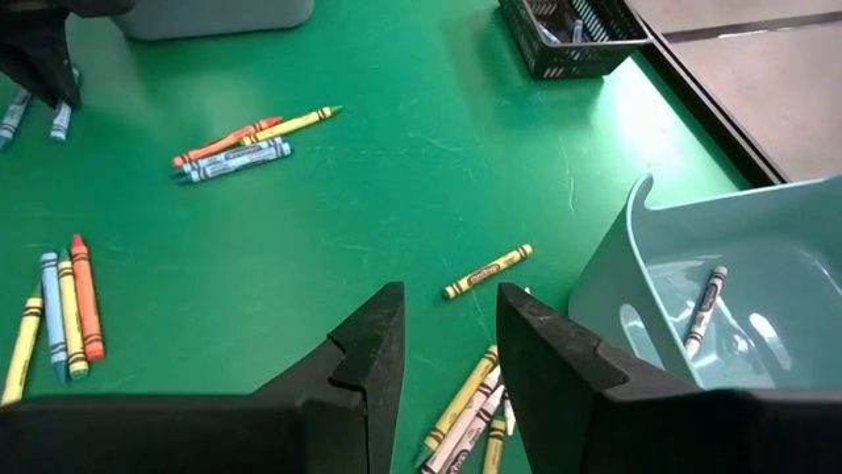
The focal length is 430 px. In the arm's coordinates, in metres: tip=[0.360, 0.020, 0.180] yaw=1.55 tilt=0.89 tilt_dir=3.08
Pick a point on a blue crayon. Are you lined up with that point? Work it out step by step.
Blue crayon: pixel (48, 258)
Spot straight below the gripper: (417, 411)
Gap right in the image ≈ -0.247 m
Gap up in the image ≈ 0.086 m
Image right, in the arm's axes = (cos(yaw), sin(yaw)) = (cos(1.55), sin(1.55)) = (0.021, 1.000)
Image up, in the arm's axes = (-sin(yaw), cos(yaw)) = (-1.000, 0.021)
Move = gap right · image right + gap up · image up = -0.247 · (0.021, 1.000) + 0.086 · (-1.000, 0.021) = (-0.091, -0.245) m
Goal = tip + move = (0.360, 0.020) + (-0.091, -0.245) = (0.269, -0.225) m
Distance to move = √((-0.091)² + (-0.245)²) = 0.261 m
Lined up (within 0.02 m)? 0.261 ≥ 0.02, so no
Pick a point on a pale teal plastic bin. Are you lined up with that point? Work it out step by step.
Pale teal plastic bin: pixel (765, 231)
Spot straight below the gripper: (417, 411)
Gap right in the image ≈ 0.284 m
Gap up in the image ≈ 0.140 m
Image right, in the arm's axes = (cos(yaw), sin(yaw)) = (cos(1.55), sin(1.55)) = (0.021, 1.000)
Image up, in the arm's axes = (-sin(yaw), cos(yaw)) = (-1.000, 0.021)
Move = gap right · image right + gap up · image up = 0.284 · (0.021, 1.000) + 0.140 · (-1.000, 0.021) = (-0.134, 0.287) m
Goal = tip + move = (0.360, 0.020) + (-0.134, 0.287) = (0.226, 0.307) m
Distance to move = √((-0.134)² + 0.287²) = 0.317 m
Lined up (within 0.02 m)? 0.317 ≥ 0.02, so no
